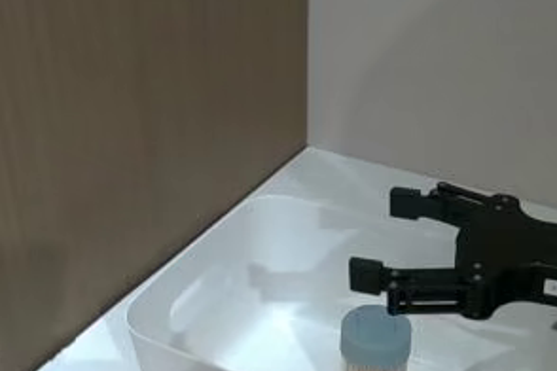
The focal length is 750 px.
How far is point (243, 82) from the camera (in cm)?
77.1
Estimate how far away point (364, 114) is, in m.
0.888
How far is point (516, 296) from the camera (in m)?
0.401
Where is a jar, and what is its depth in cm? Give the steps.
Position in the image: (377, 368)
Edges: (343, 365), (406, 370)
Size in the image = √((406 − 343)² + (370 − 365)²) = 63 px
True size ≈ 4.3 cm
Depth = focal length × true size ÷ size in the image = 750 × 4.3 ÷ 63 = 51.2 cm
